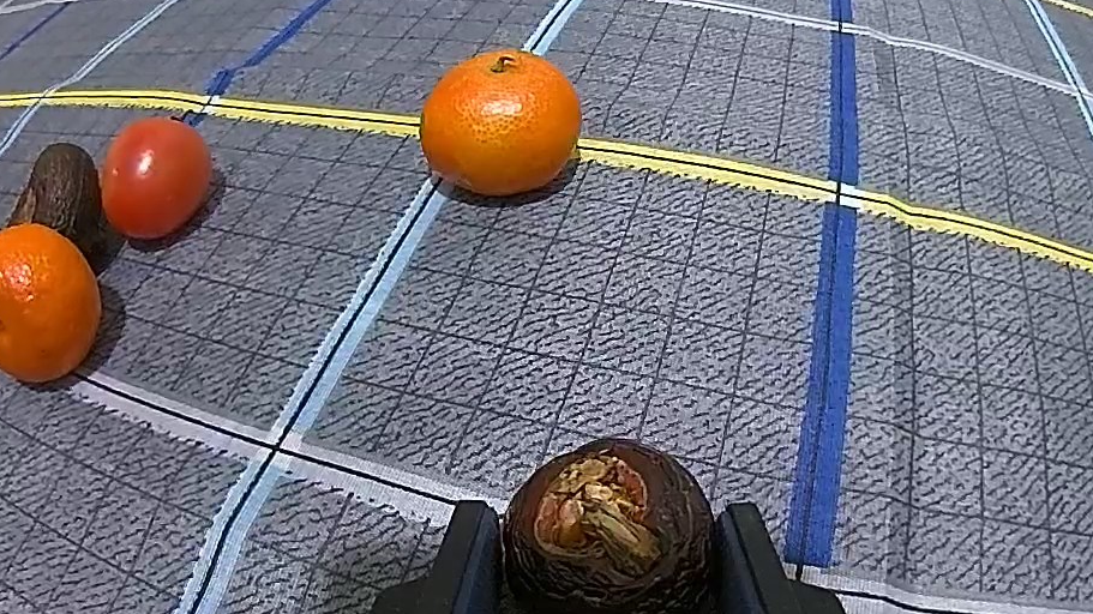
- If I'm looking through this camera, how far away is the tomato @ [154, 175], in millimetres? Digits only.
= 164
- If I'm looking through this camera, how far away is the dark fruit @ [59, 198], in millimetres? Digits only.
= 153
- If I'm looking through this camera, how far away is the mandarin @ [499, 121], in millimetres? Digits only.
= 167
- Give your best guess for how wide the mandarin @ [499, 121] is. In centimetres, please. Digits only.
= 3.9
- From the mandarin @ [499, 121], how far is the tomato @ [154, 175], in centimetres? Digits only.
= 9.3
